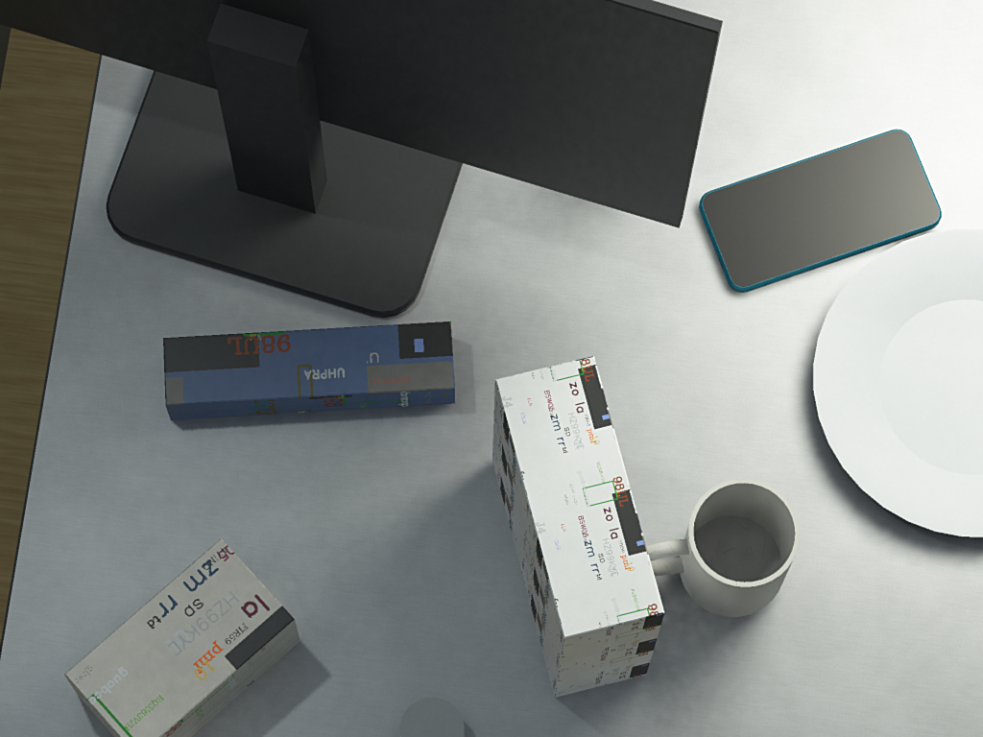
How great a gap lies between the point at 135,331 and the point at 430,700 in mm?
322

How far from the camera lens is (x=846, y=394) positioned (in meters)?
2.122

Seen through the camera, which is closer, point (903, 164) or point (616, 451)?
point (616, 451)

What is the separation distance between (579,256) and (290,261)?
0.636 ft

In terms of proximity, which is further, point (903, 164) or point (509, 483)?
point (903, 164)

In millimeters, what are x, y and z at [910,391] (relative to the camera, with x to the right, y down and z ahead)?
(278, 15, 2131)

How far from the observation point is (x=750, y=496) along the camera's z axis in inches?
80.78

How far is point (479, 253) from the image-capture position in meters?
2.159

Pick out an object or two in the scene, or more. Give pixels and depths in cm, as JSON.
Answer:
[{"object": "box", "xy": [575, 526], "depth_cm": 190.5}, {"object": "phone", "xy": [820, 210], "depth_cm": 216.1}]

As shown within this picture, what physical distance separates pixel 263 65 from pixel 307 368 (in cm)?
25.9

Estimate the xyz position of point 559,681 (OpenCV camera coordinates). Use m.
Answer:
(0.043, 0.197, 2.024)

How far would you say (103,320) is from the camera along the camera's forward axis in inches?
84.42

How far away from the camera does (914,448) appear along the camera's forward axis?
2.121 m

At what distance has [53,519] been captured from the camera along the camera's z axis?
2.107 metres

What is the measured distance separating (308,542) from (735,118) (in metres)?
0.412

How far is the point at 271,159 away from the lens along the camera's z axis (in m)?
2.075

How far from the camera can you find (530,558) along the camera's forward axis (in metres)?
1.996
